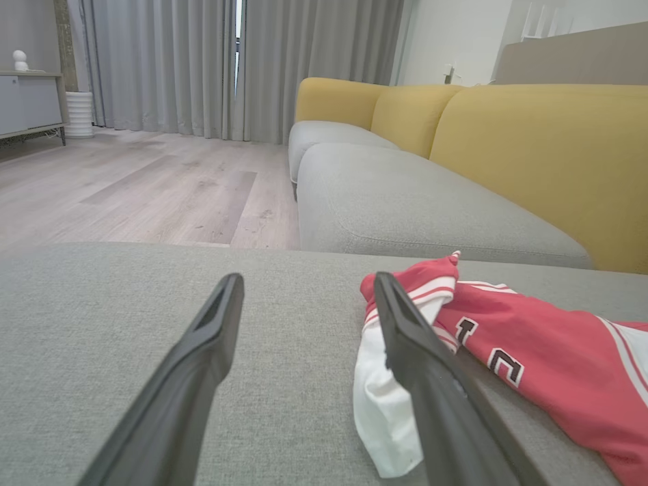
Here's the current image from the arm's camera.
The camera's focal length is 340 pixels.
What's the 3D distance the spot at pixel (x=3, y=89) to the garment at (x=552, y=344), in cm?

About 262.2 centimeters.

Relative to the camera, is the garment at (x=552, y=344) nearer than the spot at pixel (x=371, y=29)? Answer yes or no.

Yes.

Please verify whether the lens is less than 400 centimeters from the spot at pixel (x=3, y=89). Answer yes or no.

Yes.

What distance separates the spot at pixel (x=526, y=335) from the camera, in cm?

About 24.0 centimeters.

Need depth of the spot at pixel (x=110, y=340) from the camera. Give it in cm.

About 23.5 centimeters.

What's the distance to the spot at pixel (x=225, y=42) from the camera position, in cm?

About 311.8 centimeters.

